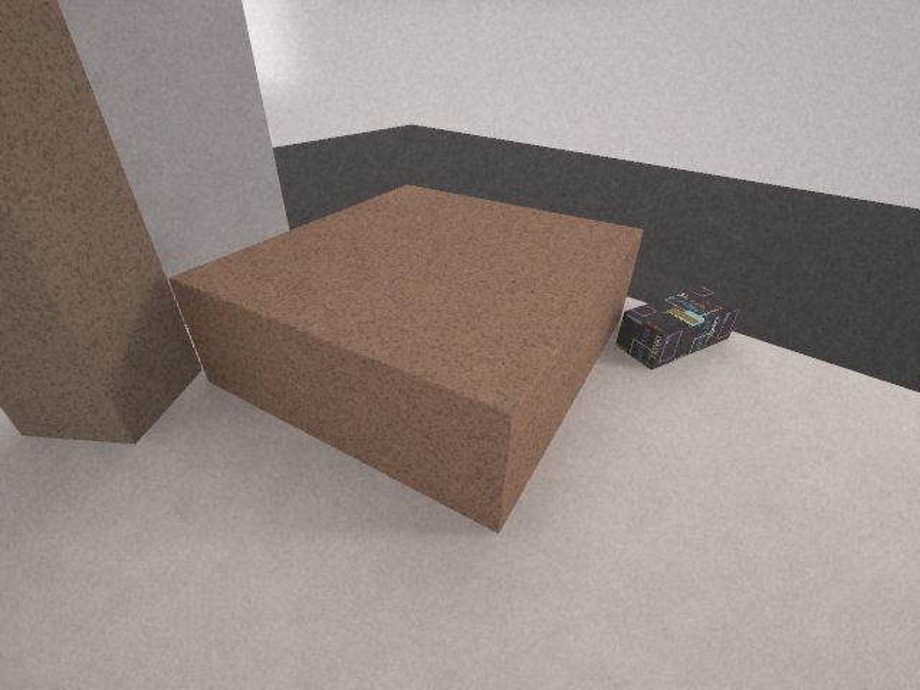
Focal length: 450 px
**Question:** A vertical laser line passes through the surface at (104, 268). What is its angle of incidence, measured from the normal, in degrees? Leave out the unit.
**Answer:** 90

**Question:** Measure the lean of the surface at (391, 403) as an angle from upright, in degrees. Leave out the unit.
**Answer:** 0

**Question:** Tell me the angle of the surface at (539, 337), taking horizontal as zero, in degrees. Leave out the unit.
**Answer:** 0

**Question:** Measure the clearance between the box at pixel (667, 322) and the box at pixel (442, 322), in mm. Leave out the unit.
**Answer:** 6

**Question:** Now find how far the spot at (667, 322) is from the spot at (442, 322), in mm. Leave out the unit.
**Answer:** 181

